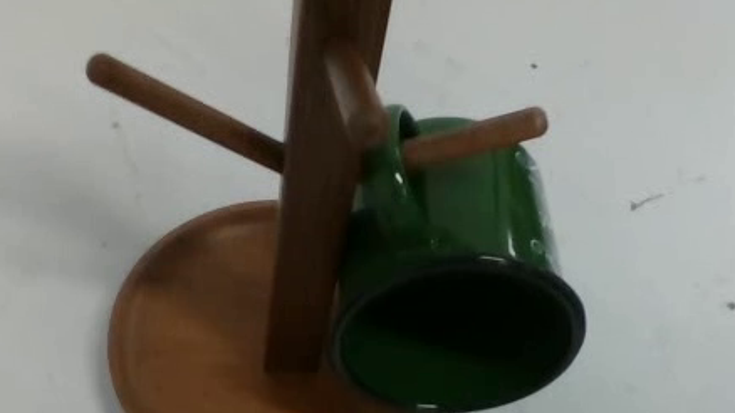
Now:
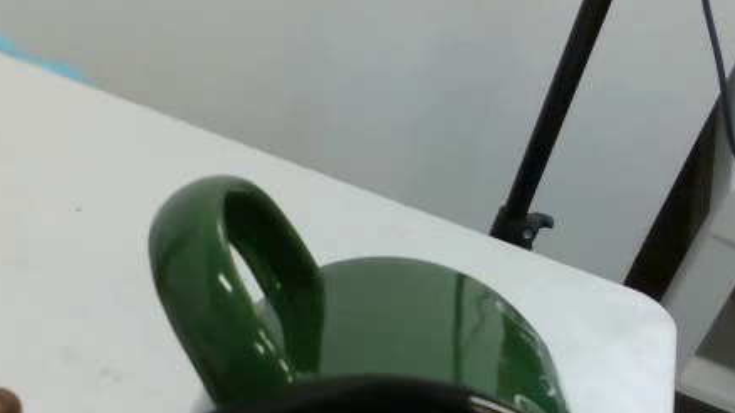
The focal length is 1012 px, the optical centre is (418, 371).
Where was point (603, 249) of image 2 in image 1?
out of view
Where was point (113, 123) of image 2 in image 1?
out of view
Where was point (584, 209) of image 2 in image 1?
out of view
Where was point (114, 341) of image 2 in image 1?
[452, 32]
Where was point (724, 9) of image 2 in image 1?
out of view
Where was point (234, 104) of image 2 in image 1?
out of view
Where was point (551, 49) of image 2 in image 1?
out of view
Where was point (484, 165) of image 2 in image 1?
out of view
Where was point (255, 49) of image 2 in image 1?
out of view
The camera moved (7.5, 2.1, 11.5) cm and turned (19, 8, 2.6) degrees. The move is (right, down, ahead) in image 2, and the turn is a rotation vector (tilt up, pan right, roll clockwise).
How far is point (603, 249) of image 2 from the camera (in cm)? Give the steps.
Match in image 1: out of view, so can't triangulate
Depth by eye ≈ 108.1 cm
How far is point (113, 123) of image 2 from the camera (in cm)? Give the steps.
Match in image 1: out of view, so can't triangulate
Depth by eye ≈ 60.3 cm
